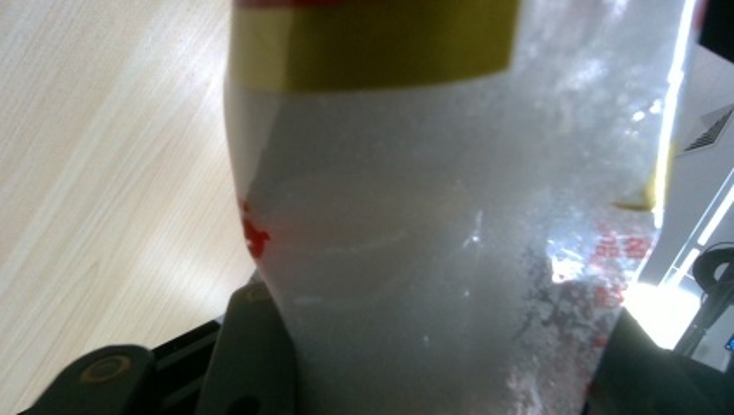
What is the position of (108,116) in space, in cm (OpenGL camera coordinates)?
(-14.5, 5.1, -20.9)

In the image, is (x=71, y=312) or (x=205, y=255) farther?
(x=205, y=255)

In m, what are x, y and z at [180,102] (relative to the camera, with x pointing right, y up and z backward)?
(-0.126, 0.071, -0.256)

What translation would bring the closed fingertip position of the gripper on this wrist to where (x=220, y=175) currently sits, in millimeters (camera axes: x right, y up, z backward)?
(-150, 37, -252)

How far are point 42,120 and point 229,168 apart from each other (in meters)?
0.193

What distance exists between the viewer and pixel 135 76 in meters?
0.210

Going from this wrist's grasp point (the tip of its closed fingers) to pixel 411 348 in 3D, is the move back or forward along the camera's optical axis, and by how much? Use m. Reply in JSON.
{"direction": "back", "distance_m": 0.052}

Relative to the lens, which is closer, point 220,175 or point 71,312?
point 71,312

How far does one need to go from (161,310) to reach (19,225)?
0.247m

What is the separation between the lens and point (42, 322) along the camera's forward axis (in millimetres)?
262

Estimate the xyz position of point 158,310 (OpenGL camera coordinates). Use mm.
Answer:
(-230, -114, -415)

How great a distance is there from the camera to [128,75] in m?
0.206

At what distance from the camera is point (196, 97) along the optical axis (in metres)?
0.267

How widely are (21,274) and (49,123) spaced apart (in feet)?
0.338

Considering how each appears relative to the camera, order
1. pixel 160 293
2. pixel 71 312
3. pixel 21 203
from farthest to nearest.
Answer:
pixel 160 293 → pixel 71 312 → pixel 21 203

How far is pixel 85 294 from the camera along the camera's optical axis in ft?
0.943

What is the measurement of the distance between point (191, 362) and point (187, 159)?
0.269 metres

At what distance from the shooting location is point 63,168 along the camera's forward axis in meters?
0.203

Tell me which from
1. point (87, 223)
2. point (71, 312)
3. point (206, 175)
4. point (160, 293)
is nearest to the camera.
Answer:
point (87, 223)

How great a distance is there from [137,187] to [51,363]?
0.552 ft

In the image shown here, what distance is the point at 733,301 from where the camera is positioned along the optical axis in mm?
1150

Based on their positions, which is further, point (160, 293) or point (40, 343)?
point (160, 293)

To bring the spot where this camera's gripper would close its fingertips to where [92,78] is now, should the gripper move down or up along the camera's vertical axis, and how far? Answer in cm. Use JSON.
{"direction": "up", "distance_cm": 7.1}

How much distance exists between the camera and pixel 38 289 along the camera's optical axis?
241mm

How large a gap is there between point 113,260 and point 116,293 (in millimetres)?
49

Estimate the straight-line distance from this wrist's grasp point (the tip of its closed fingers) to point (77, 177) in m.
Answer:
0.204

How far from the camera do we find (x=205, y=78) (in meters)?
0.263
